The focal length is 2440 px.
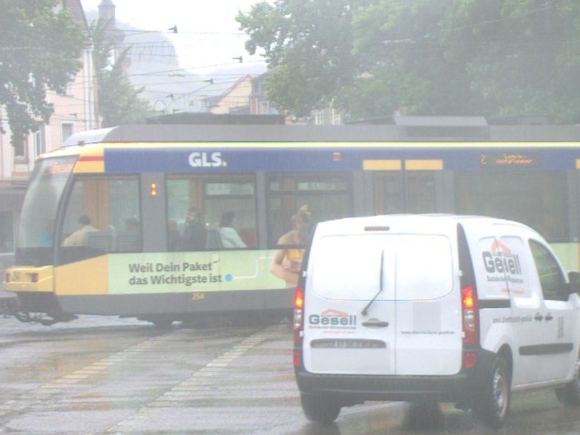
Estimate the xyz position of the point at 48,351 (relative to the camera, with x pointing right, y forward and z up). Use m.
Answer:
(-3.16, 31.98, -1.75)

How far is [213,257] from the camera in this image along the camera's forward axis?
39.3 m

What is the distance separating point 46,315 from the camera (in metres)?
39.3

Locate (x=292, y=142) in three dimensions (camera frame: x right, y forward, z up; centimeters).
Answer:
(5, 4020, 122)

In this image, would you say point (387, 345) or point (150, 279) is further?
point (150, 279)

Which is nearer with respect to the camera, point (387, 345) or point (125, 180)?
point (387, 345)

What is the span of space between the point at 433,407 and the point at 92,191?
21419 mm

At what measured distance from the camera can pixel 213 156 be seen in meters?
39.5

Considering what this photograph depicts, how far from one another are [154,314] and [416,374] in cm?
2040

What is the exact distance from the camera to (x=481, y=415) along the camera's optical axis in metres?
20.2

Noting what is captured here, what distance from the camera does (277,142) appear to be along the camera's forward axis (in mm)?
40103

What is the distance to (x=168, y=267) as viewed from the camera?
39064 mm

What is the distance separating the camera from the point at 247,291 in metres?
39.6

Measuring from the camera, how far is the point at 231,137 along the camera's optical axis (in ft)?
131

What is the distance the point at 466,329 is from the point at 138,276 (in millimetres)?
19380

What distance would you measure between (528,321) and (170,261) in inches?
741

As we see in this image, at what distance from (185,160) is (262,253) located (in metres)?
2.00

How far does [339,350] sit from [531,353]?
165cm

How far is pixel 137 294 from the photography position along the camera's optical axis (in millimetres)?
38935

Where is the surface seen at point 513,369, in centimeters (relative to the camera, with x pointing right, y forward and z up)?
(187, 2047, -127)
